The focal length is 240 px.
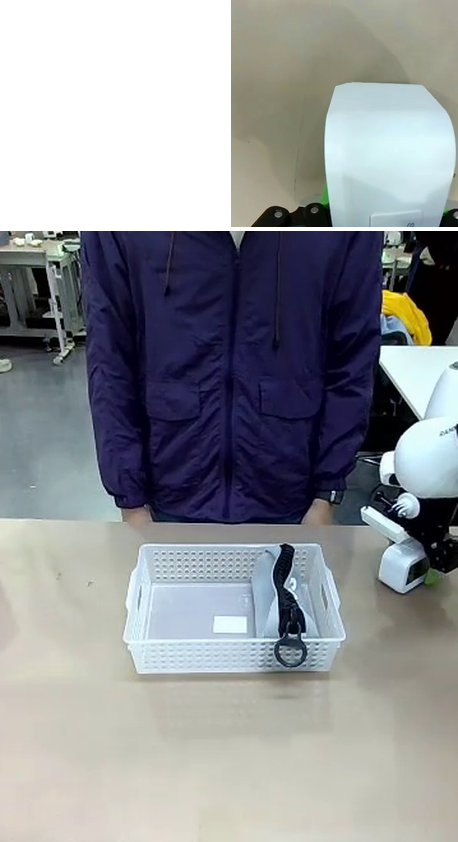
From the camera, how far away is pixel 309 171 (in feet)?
0.555

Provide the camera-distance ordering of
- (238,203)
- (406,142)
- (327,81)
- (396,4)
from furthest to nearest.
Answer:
(238,203) → (327,81) → (396,4) → (406,142)

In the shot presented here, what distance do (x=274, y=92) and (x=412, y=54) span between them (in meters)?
0.088

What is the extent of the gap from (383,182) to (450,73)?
0.087 metres

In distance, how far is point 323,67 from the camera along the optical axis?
13.8 cm

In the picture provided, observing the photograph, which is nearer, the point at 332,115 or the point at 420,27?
the point at 332,115

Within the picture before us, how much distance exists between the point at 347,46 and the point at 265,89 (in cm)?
5.8

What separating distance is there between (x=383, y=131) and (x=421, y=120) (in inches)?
0.58

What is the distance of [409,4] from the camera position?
4.71 inches

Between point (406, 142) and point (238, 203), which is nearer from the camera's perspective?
point (406, 142)

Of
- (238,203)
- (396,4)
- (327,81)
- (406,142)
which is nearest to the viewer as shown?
(406,142)

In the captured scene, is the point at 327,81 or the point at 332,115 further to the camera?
the point at 327,81

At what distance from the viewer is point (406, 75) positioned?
0.136 metres

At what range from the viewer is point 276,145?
0.534 feet

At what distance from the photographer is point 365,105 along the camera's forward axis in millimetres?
90

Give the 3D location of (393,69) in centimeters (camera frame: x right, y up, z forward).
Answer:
(2.8, 2.5, 13.5)

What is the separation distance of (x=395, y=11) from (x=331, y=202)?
0.102 meters

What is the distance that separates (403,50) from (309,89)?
0.199 ft

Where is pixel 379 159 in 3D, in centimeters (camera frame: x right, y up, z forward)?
(1.2, -1.5, 7.9)

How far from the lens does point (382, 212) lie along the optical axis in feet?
0.279

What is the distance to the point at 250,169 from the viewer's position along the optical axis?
0.571 feet

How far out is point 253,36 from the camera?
0.134 metres

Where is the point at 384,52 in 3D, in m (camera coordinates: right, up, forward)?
(0.022, 0.035, 0.132)
